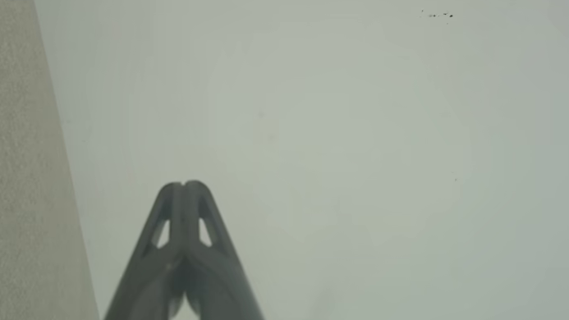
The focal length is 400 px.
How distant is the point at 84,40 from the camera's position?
20.61 inches

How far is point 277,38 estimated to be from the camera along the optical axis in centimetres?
57.1

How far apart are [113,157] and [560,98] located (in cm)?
67.8

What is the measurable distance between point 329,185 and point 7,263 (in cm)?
51.3

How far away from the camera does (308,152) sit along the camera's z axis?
0.649m

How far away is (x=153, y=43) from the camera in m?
0.536

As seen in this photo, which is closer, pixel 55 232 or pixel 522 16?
pixel 55 232

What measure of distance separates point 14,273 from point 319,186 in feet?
1.635

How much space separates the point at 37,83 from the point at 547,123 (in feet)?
2.326

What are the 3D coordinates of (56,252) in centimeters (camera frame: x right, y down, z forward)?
(-20.8, 8.6, 33.4)

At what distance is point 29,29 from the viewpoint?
10.91 inches

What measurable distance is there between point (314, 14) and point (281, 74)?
0.091 metres

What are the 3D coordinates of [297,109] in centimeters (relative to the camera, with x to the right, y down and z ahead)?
(1.8, -7.6, 61.6)

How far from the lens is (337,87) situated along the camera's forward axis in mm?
611

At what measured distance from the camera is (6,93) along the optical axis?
9.41 inches

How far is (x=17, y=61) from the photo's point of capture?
0.835ft

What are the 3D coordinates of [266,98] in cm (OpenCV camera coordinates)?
(-2.7, -9.1, 60.2)

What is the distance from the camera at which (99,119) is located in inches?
22.70

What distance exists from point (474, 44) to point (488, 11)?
0.046m
